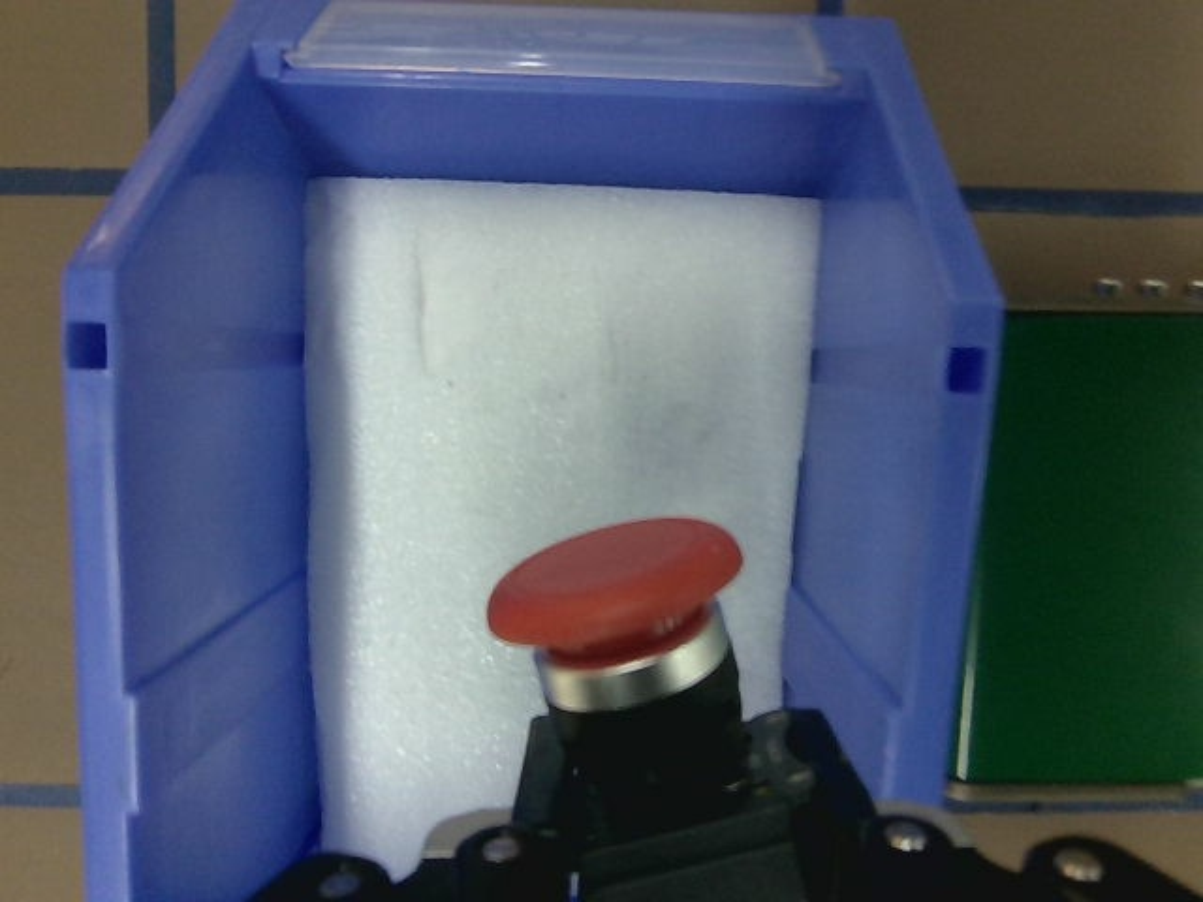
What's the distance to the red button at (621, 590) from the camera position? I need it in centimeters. 14
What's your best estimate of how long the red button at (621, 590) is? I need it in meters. 0.04
